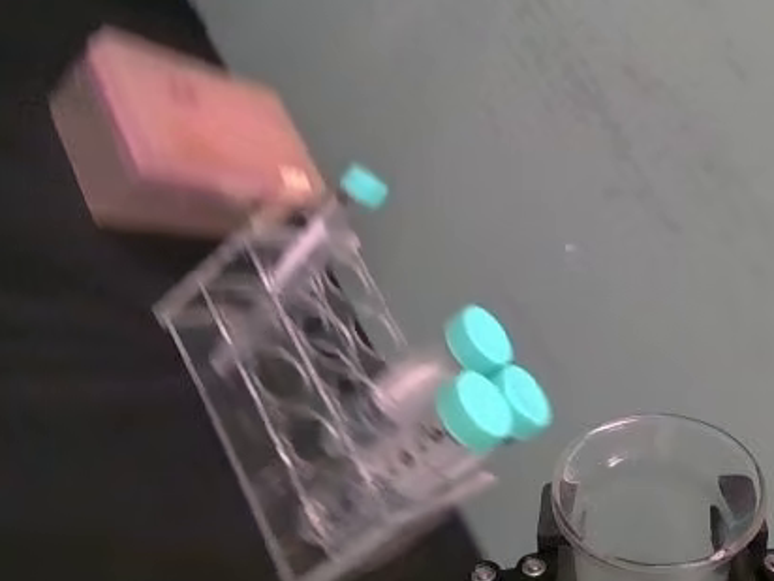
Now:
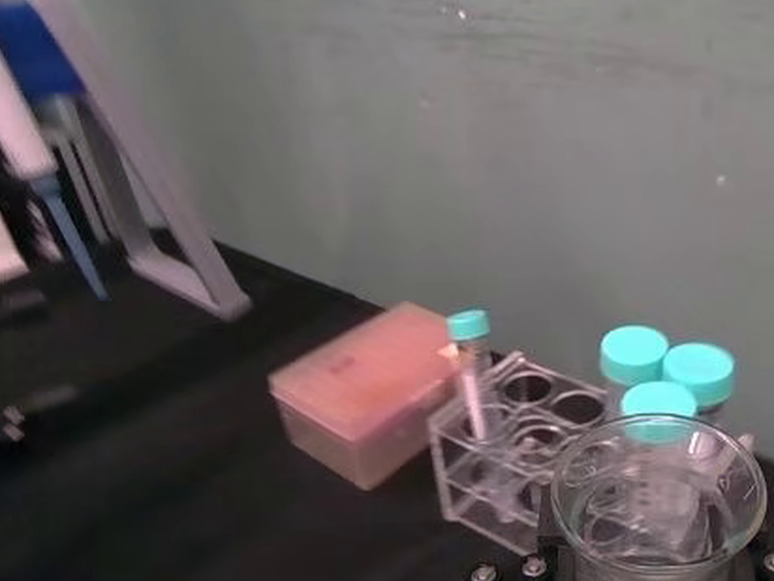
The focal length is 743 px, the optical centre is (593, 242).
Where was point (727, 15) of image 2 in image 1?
[714, 92]
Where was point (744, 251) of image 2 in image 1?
[642, 309]
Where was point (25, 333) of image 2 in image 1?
out of view
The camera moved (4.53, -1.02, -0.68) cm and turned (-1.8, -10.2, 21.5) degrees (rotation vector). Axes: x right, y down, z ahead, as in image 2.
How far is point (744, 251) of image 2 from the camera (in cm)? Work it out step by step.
Match in image 1: (642, 309)
Lens distortion: small
With the camera's turn undone = (642, 309) rotated by (1.8, 10.2, -21.5) degrees = (792, 239)
Shift in x = 792 - 744 = 48 px
Pixels from centre = 792 - 593 = 199 px
Depth = (focal length * move right - pixels from centre * move ahead) / shift = (743 * 4.53 - 199 * (-0.68)) / 48 = (3365.79 - (-135.32)) / 48 = 3501.11 / 48 = 72.9 cm
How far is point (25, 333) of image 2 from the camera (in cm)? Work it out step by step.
Match in image 1: out of view, so can't triangulate
Estimated depth ~ 54.0 cm
